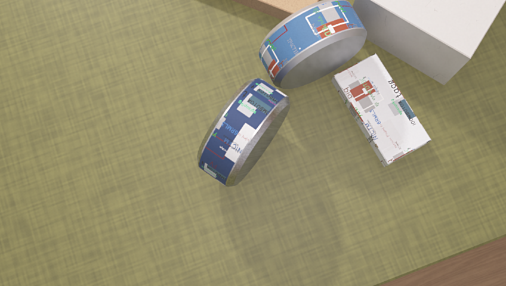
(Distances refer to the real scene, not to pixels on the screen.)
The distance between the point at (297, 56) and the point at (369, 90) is 0.090 m.
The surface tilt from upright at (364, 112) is 90°.
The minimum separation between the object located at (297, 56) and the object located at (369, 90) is 0.005 m.
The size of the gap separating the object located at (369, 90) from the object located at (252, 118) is 0.054 m.
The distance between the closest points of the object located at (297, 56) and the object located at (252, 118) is 0.006 m.
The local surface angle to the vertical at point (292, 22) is 66°.
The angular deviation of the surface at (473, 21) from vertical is 90°.
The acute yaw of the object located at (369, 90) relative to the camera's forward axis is 29°.
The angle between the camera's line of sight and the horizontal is 77°.
